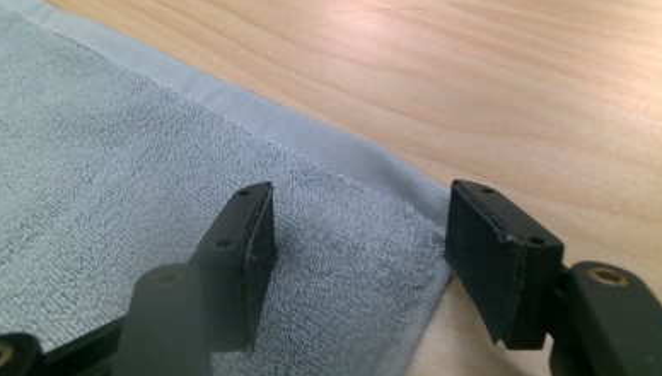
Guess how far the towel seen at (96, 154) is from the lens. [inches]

5.9 inches

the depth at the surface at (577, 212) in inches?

4.4 inches

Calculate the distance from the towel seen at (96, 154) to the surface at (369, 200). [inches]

4.6 inches

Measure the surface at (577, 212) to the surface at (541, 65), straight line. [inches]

2.5 inches

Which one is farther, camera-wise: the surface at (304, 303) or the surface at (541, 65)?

the surface at (541, 65)

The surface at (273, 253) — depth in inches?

3.8 inches

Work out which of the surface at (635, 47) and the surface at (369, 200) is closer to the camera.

the surface at (369, 200)

